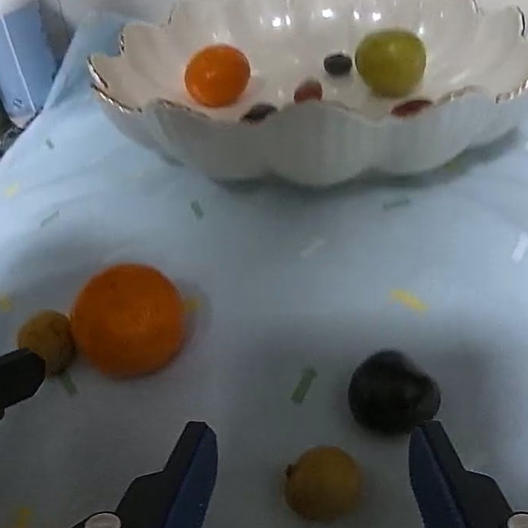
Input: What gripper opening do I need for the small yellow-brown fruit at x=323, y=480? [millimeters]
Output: 23 millimeters.
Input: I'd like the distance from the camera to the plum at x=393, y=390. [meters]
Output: 0.147 meters.
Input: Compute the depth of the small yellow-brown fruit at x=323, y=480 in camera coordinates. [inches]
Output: 5.2 inches.
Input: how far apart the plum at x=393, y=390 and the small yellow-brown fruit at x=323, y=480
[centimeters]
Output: 3.5 centimeters.
